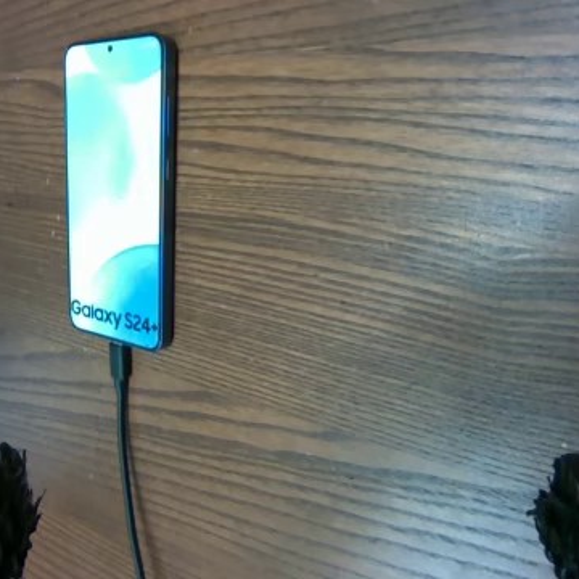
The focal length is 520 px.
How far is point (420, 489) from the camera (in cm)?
21.9
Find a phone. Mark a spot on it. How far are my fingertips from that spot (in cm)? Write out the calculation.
Where the fingertips would meet: at (297, 478), depth: about 9.5 cm
Phone: at (119, 69), depth: about 25.8 cm
Forward = object depth - fingertip depth = 25.8 - 9.5 = 16.3 cm
Right of the fingertips: about -8.9 cm
Down from the fingertips: about -14.3 cm
Straight-line distance = sqrt(forward^2 + right^2 + down^2) = sqrt(16.3^2 + (-8.9)^2 + (-14.3)^2) = 23.4 cm
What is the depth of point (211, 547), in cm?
28.4
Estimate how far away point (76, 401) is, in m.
0.326
